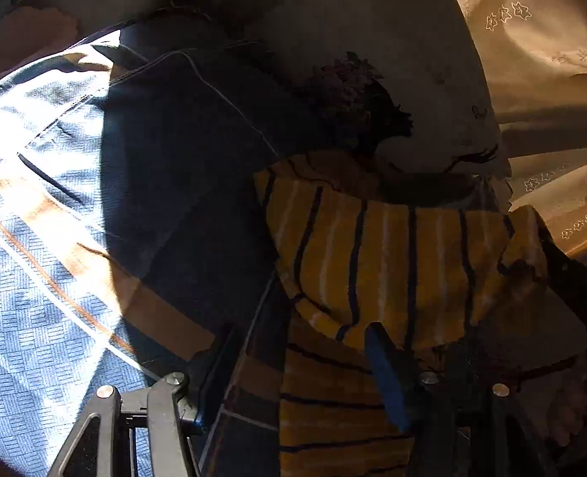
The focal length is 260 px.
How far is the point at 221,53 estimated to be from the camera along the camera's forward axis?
245 mm

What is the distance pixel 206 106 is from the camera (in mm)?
221

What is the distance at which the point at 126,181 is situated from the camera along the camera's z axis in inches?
6.04

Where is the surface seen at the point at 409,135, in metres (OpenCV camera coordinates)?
(0.155, -0.142, 0.304)

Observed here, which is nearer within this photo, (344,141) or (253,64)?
(253,64)

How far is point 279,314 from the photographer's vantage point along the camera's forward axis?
0.201 m

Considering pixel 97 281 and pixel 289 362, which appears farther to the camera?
pixel 289 362

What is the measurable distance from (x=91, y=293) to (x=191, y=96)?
0.198m

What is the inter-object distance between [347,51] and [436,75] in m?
0.106

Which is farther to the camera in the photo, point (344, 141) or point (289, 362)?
point (344, 141)

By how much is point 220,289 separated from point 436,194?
445 millimetres

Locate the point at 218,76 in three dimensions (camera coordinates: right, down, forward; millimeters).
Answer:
(-83, -180, 233)

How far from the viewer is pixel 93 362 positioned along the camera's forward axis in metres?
0.099

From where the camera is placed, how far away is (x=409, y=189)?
1.565ft

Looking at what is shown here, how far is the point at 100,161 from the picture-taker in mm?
141

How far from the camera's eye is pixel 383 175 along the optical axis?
16.50 inches

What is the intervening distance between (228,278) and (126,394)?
0.124 m
